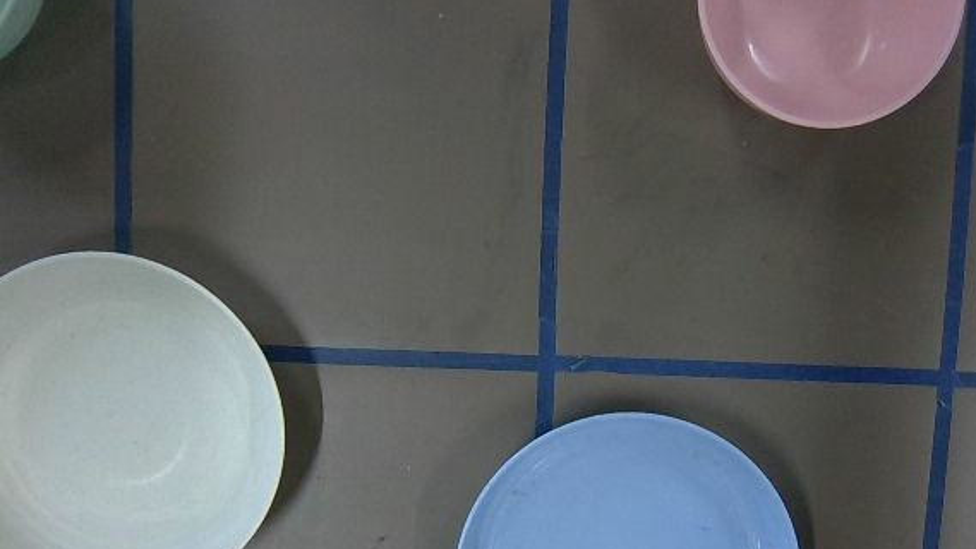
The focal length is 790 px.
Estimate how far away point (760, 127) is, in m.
0.46
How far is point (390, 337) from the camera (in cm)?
46.5
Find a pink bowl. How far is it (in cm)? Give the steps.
Position in the image: (829, 23)
Edges: (702, 28), (957, 28)
Size in the image = 957 - 702 = 255 px
Physical size ≈ 12.9 cm
Distance = focal length * physical size / size in the image = 790 * 12.9 / 255 = 40.0 cm
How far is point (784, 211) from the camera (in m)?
0.46
